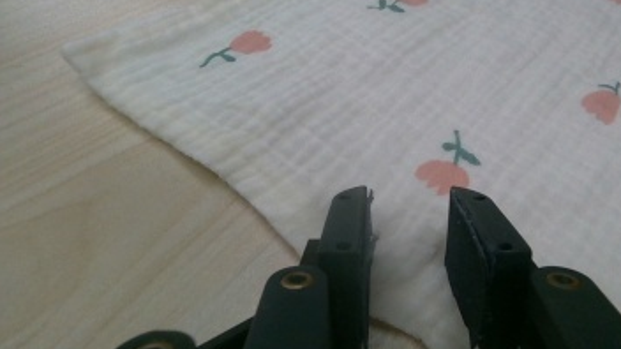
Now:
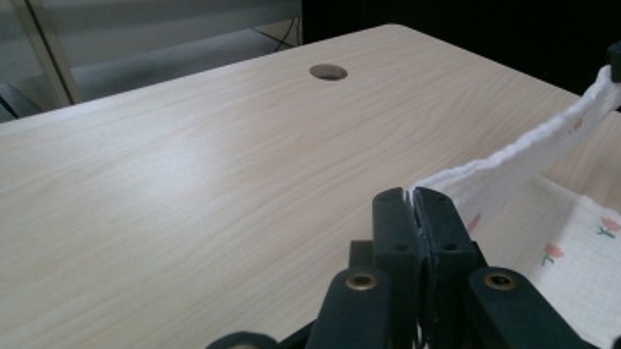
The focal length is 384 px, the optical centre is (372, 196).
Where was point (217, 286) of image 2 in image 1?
[63, 35]
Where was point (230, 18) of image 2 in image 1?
out of view
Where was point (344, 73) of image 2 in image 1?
out of view
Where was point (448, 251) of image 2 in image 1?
on the gripper
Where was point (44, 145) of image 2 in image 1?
out of view
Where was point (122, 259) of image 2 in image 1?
out of view
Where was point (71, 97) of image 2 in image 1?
out of view
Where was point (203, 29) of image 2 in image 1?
out of view
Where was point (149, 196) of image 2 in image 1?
out of view
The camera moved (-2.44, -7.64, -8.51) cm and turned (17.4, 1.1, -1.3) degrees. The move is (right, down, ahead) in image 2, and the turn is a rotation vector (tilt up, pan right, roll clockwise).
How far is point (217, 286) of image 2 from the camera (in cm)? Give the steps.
Match in image 1: (63, 35)
Lens distortion: small
With the camera's turn undone = (63, 35) rotated by (-17.4, -1.1, 1.3) degrees = (77, 152)
Disparity in x = 77 − 217 = -140 px
Pixels from centre = 77 − 372 = -295 px
Depth = (focal length × move right − pixels from centre × move ahead) / disparity = (384 × (-2.44) − (-295) × (-8.51)) / (-140) = (-936.96 − 2510.45) / (-140) = -3447.41 / (-140) = 24.6 cm
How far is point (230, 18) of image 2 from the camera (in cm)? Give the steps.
Match in image 1: out of view, so can't triangulate
Depth ≈ 160.7 cm
